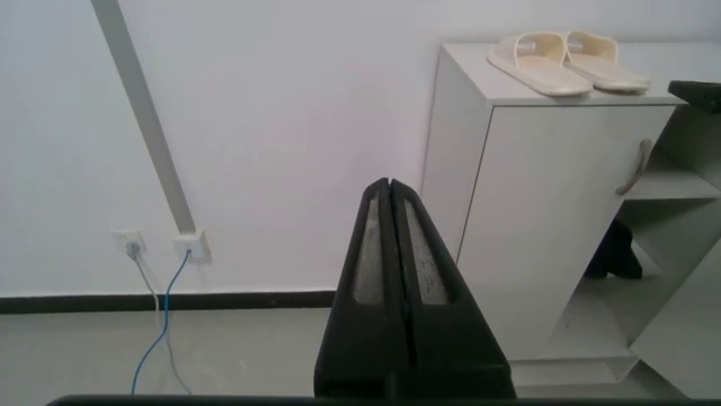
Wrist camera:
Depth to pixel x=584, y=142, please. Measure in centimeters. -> Approximately 43.5 cm.
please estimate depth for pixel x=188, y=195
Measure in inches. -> 28.3 in.
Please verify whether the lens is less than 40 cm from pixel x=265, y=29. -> No
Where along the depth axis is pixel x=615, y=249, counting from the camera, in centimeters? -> The camera is 69.0 cm from pixel x=615, y=249.
